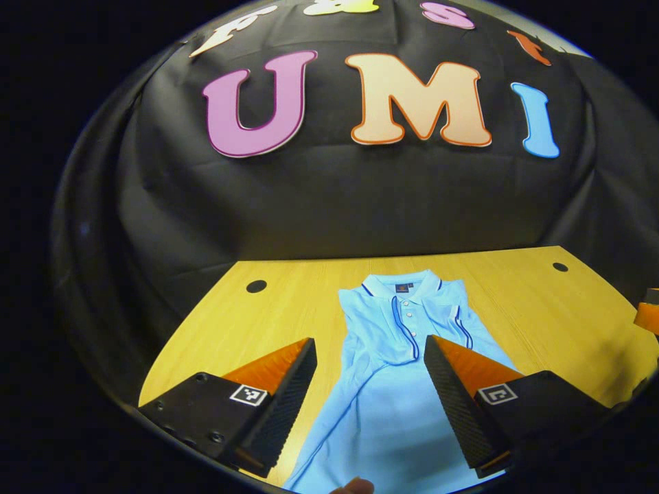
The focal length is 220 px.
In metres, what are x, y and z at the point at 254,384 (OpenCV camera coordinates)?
(-0.040, 0.073, 0.081)

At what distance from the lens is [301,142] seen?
0.425m

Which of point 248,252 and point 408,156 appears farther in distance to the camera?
point 248,252

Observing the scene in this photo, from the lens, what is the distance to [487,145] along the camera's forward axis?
355 millimetres

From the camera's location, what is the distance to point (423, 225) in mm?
495

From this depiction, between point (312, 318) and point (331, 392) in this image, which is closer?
point (331, 392)

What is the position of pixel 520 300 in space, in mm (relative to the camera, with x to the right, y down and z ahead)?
(373, 122, 299)

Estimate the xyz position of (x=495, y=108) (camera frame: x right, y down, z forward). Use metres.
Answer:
(0.359, -0.383, 0.298)

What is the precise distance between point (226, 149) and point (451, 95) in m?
0.534

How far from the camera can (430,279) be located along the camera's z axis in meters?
0.422

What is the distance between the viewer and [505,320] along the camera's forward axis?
272mm

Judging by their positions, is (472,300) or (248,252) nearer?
(472,300)

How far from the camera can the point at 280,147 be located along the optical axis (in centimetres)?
43.5

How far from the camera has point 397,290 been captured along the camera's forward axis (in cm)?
43.0

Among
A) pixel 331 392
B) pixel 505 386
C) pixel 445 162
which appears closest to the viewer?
pixel 505 386

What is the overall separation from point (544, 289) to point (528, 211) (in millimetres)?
270

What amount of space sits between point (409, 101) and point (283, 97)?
26.9 centimetres

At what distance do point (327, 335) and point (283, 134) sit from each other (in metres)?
0.462

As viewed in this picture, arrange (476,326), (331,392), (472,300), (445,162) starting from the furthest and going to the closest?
1. (445,162)
2. (472,300)
3. (476,326)
4. (331,392)

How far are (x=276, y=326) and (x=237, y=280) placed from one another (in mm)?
236

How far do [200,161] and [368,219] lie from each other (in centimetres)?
47.9

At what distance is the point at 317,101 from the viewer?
0.369m

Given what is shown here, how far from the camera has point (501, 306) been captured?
0.304 metres
